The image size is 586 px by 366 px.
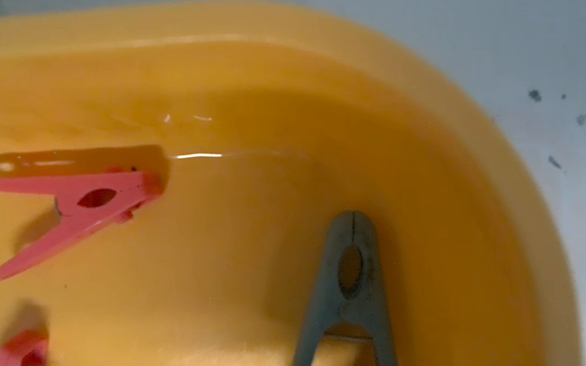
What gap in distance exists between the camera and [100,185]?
10.8cm

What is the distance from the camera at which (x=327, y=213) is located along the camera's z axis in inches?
4.58

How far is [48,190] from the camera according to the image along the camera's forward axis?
109 mm

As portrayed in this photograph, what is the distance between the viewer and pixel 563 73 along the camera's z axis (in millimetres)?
121

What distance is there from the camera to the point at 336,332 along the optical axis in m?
0.116

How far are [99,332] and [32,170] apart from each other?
54mm

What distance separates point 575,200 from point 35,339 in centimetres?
17.5

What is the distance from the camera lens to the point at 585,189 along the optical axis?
122 millimetres

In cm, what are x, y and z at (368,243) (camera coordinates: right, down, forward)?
(2.2, 1.7, 11.3)

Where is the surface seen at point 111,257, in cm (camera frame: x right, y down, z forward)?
(-5.9, 2.3, 11.6)

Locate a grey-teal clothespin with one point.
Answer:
[347, 296]

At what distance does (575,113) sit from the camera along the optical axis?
12.1 cm

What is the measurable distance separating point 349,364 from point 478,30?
105mm

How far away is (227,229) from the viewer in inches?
4.61

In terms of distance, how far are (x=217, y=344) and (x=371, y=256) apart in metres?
0.056
